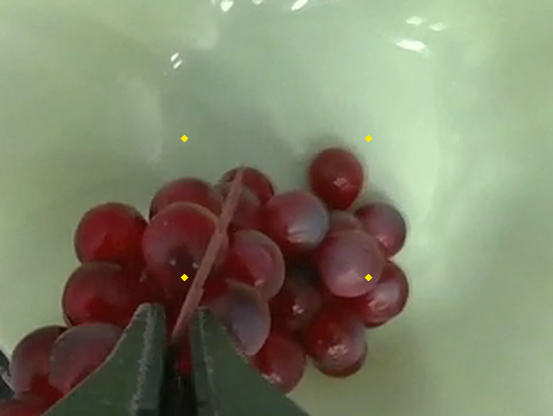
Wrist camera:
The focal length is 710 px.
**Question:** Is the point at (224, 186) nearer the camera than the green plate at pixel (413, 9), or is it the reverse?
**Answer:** The point at (224, 186).

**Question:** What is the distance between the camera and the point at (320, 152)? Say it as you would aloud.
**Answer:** Ten inches.

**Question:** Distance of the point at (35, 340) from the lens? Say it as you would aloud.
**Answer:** Seven inches.

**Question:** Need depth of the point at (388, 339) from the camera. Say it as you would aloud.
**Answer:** Ten inches.

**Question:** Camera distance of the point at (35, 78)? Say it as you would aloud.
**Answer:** Eight inches.

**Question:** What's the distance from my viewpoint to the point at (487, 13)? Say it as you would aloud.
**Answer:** Nine inches.

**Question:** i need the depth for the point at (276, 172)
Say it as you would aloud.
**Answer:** Ten inches.

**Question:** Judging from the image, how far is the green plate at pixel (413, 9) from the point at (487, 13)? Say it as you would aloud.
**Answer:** One inch.

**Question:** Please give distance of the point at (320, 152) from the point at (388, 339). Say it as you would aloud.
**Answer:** Three inches.

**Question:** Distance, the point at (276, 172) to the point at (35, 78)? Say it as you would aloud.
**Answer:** Four inches.

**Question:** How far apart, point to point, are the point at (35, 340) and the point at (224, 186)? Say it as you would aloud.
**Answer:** Three inches.

